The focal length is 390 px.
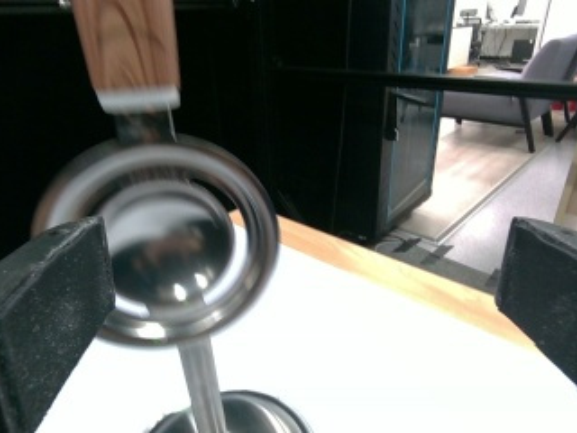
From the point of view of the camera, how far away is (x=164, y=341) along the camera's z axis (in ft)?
0.654

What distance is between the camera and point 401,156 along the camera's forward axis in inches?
70.16

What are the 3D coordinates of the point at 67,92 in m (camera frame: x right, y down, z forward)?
(-0.599, -0.335, 1.047)

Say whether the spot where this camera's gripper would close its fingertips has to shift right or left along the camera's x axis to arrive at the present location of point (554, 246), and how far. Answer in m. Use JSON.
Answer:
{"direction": "right", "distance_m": 0.046}

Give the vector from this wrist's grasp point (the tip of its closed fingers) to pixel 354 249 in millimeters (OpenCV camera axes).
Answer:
(90, 43, 468)

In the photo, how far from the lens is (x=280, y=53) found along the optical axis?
141.3cm

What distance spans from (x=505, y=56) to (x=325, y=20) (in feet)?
13.418

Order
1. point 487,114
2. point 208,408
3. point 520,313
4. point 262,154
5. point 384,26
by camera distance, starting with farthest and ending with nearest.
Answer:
point 487,114
point 262,154
point 384,26
point 208,408
point 520,313

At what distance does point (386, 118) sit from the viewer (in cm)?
148.0

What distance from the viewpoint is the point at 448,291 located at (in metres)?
0.485

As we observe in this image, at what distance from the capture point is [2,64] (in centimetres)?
92.9

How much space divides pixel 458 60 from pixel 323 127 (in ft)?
12.698

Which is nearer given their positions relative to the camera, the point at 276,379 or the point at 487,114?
the point at 276,379

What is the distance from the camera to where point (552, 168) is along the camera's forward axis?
102.29 inches

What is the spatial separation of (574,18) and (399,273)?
473.3 cm

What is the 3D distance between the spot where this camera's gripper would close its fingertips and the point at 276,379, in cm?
28.4

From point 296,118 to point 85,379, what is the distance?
1285mm

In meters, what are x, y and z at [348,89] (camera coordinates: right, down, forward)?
(0.219, -0.463, 1.428)

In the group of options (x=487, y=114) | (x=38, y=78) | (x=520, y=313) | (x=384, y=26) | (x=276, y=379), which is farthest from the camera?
(x=487, y=114)

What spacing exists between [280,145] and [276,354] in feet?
4.163

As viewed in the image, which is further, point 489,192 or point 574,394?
point 489,192

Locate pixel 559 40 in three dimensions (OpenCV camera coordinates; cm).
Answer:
(165.7, -107.5, 240.1)

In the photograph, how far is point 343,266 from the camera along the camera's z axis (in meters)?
0.543

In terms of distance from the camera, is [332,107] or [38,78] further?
[332,107]

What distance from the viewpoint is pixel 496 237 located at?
187.3cm

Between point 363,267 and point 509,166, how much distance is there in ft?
8.531

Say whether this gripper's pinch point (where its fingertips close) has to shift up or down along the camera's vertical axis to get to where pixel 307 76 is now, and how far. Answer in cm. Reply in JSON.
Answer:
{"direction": "up", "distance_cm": 47.8}
